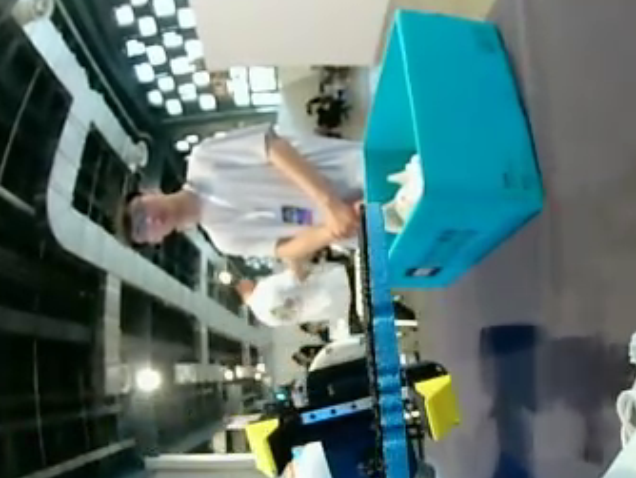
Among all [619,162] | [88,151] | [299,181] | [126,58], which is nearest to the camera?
[619,162]

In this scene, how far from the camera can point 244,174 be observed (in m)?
1.249

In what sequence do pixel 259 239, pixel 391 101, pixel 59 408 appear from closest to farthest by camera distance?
pixel 391 101 < pixel 259 239 < pixel 59 408

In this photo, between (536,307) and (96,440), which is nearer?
(536,307)

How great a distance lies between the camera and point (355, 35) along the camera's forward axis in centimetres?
570.8

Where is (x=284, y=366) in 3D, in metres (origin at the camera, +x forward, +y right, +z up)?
(7.205, -0.664, -2.337)

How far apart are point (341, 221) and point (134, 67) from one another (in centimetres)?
698.7

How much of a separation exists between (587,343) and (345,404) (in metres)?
0.229

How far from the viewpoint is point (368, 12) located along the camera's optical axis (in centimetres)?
528.4

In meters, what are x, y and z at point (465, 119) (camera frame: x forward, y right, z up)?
(0.406, 0.152, 0.138)

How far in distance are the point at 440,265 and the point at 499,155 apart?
23.3cm

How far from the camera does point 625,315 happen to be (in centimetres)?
24.6

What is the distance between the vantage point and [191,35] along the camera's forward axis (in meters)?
5.969

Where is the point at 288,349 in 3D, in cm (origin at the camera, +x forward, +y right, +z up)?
(725.4, -57.8, -202.0)

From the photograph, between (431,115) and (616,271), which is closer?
(616,271)

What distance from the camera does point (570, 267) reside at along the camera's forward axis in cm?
33.0

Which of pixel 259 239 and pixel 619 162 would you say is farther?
pixel 259 239

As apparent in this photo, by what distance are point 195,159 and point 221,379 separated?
7184 mm

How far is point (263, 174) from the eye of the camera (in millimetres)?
1249

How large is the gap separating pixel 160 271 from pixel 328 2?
5324 mm

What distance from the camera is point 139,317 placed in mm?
6673

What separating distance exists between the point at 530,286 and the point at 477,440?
0.985 ft

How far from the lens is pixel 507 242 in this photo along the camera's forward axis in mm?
468
